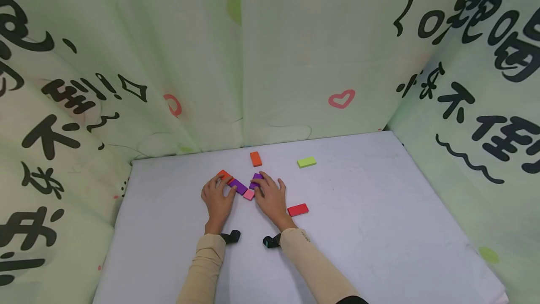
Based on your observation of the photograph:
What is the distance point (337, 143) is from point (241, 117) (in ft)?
1.248

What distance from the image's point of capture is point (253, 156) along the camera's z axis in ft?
2.439

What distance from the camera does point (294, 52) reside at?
0.498 metres

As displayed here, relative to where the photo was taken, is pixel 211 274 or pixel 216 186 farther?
pixel 216 186

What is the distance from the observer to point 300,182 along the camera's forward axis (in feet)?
2.251

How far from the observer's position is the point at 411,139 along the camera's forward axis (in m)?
0.713

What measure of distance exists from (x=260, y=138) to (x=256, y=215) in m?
0.297

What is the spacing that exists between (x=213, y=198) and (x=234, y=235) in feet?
0.419

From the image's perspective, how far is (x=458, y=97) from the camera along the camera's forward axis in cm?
52.3

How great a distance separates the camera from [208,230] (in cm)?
54.7

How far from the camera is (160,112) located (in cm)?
59.0

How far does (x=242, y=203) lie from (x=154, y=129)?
0.379m

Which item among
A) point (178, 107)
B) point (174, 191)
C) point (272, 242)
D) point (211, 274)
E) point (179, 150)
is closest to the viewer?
point (211, 274)

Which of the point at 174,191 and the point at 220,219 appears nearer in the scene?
the point at 220,219

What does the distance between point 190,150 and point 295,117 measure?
1.306 ft

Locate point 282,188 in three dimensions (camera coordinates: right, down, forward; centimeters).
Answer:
(6.5, 13.1, 66.3)

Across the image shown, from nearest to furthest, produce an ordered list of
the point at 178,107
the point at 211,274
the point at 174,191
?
the point at 211,274 → the point at 178,107 → the point at 174,191

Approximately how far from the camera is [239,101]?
0.597m

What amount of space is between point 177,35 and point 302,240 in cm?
57.7

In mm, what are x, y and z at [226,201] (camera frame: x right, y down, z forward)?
(-107, 163, 610)

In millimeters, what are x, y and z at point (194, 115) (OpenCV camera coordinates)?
(-208, -120, 622)

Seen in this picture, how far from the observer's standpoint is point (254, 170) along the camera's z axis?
70.8 cm

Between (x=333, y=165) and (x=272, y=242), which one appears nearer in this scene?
(x=272, y=242)
